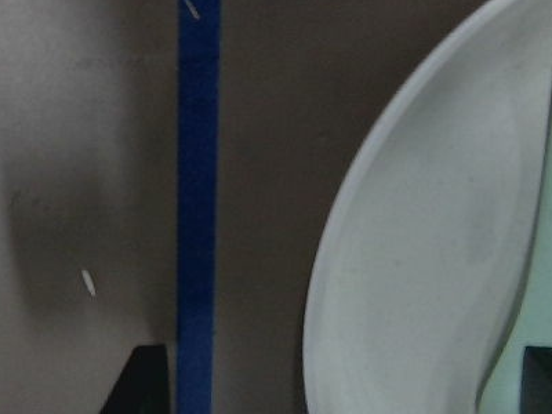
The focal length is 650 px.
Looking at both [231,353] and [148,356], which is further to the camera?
[231,353]

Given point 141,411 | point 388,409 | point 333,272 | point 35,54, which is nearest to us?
point 141,411

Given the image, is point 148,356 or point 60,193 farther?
point 60,193

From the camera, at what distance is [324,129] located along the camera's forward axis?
17.7cm

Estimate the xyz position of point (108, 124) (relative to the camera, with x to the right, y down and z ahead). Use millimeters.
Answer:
(-43, -21, 166)

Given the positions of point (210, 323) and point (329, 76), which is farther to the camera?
point (210, 323)

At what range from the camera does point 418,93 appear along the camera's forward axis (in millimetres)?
170

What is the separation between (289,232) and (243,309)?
1.07 inches

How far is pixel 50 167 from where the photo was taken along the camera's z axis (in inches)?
6.57

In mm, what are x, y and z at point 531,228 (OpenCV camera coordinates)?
(78, 6, 195)

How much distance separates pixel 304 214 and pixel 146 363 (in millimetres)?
67

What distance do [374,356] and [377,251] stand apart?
35 mm

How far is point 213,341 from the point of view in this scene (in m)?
0.194

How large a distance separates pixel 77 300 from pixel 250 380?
58mm

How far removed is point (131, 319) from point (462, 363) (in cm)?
10.5

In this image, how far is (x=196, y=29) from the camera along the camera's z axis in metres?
0.161

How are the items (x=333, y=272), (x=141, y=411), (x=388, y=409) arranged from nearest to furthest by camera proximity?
(x=141, y=411) < (x=333, y=272) < (x=388, y=409)

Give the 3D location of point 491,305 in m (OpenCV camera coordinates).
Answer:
(0.067, 0.031, 0.203)

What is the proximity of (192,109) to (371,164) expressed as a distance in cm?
5.1

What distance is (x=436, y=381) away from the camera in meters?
0.209

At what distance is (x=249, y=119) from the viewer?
172 mm

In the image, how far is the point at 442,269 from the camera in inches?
7.64

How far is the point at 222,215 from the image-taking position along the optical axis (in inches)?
7.11
